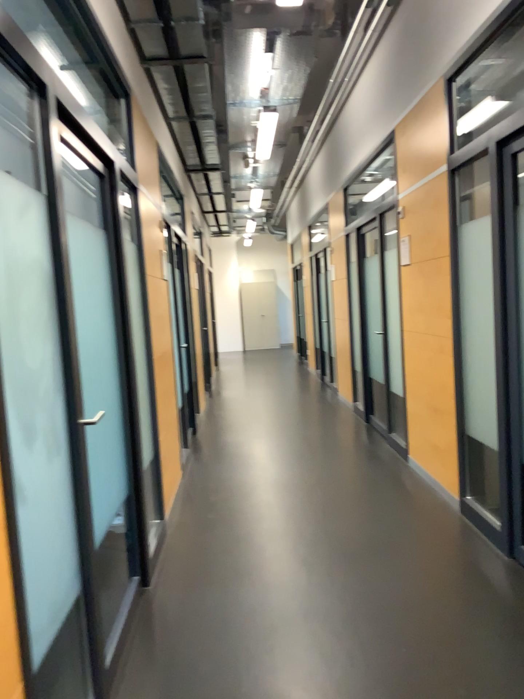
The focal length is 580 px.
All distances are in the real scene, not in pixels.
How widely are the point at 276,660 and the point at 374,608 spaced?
1.77 feet

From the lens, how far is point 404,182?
399cm

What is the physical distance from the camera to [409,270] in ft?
12.9

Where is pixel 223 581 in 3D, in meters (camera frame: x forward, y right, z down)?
(2.83, -0.19, 1.14)

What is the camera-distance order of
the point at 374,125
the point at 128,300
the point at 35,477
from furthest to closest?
the point at 374,125
the point at 128,300
the point at 35,477

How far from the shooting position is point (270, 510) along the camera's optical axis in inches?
148

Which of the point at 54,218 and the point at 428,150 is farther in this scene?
the point at 428,150

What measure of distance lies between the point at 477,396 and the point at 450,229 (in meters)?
1.02

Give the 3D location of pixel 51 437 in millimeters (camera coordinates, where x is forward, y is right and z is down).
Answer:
(1690, -616, 261)

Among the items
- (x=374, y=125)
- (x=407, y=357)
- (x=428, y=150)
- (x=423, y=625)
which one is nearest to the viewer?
(x=423, y=625)

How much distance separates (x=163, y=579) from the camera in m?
2.90

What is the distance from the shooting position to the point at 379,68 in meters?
4.51

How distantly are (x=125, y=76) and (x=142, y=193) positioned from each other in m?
0.72

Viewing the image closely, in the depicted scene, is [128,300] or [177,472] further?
[177,472]

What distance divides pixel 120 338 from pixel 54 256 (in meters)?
0.88

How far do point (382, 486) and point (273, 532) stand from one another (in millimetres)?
1057

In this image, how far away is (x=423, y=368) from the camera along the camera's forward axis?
3.97 m

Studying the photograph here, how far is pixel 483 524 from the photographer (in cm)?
329

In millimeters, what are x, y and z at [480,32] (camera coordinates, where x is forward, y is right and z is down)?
(2812, 1054, -1526)

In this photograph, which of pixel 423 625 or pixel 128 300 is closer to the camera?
pixel 423 625

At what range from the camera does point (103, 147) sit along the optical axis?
8.45 feet

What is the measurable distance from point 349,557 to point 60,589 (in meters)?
1.74

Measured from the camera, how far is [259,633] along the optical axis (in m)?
2.38
